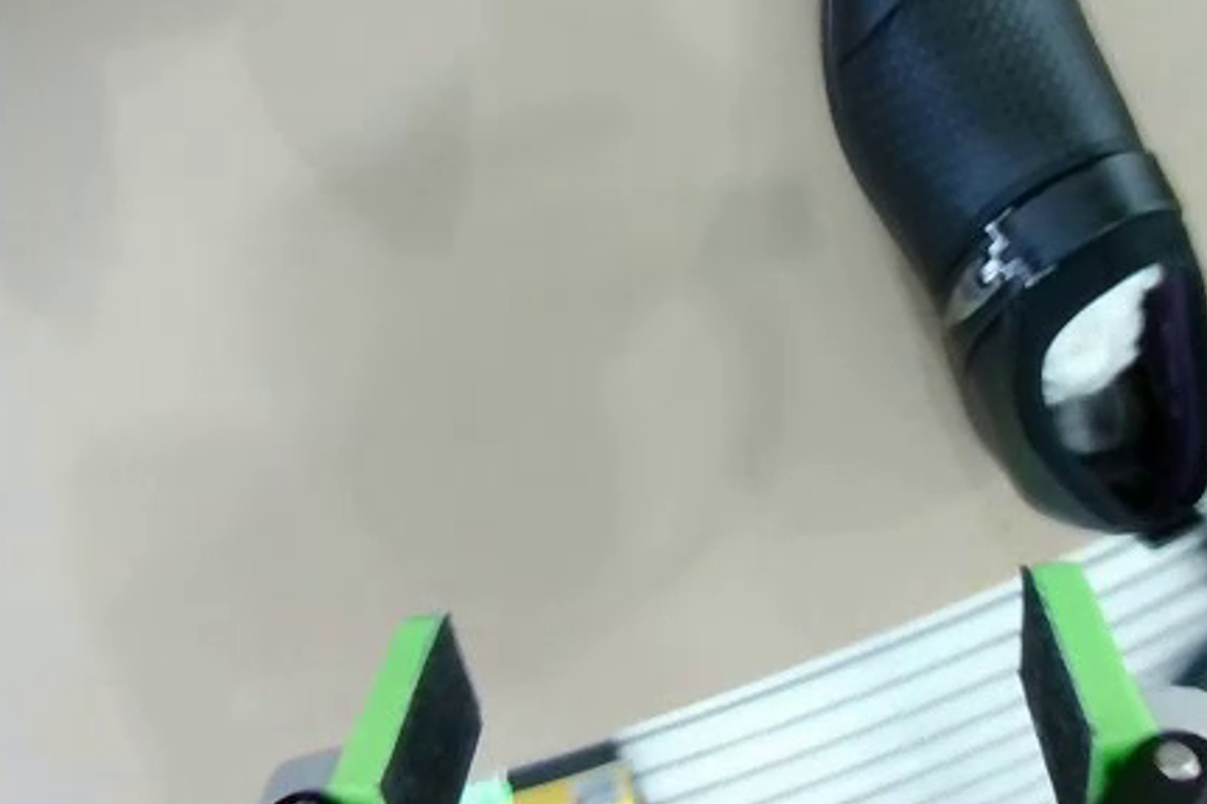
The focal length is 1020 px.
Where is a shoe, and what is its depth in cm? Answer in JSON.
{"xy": [987, 130], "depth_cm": 30.9}
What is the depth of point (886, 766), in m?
0.641
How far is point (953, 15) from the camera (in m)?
0.308
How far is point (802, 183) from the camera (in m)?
0.361
